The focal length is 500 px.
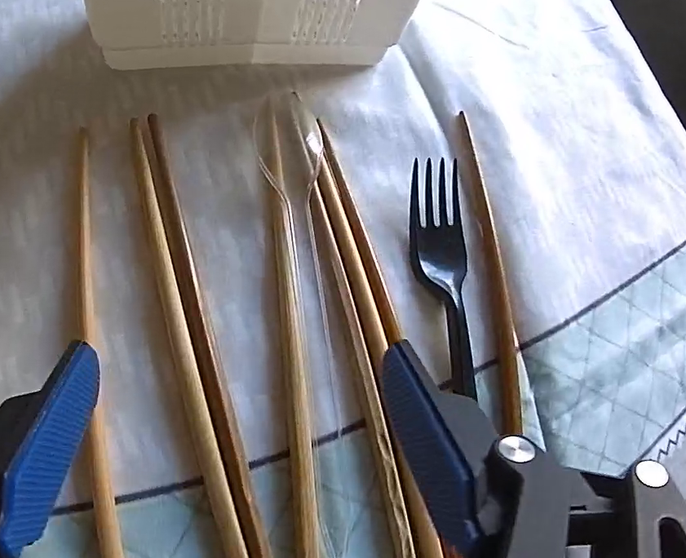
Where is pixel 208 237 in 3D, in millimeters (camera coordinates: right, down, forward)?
(-53, -16, 194)

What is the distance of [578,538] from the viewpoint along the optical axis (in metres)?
0.07

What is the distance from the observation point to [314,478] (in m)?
0.18

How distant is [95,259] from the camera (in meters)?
0.18

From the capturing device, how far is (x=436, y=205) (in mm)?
224

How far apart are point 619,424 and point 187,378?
213 mm

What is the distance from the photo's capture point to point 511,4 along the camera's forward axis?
28.5 cm

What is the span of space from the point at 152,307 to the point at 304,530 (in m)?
0.10

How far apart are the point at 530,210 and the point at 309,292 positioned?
12.2 cm

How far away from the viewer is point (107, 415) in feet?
0.55

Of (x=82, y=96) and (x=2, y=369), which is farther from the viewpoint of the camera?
(x=82, y=96)

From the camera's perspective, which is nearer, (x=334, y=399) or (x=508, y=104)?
(x=334, y=399)

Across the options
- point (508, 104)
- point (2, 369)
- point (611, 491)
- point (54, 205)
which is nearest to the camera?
point (611, 491)

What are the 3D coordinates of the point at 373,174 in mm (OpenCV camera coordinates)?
(14, -46, 221)

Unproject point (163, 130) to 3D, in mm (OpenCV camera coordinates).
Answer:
(-76, -64, 199)

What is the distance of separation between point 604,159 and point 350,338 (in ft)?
0.63

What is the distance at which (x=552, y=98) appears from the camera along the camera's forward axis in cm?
26.9

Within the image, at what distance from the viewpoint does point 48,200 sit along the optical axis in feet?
0.59

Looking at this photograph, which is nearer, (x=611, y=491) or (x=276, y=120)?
(x=611, y=491)

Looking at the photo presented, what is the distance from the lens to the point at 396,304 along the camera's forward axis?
8.19 inches

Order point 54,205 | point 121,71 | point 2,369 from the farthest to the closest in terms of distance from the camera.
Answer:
1. point 121,71
2. point 54,205
3. point 2,369

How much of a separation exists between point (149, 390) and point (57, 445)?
9.2cm

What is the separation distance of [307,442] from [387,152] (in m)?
0.13
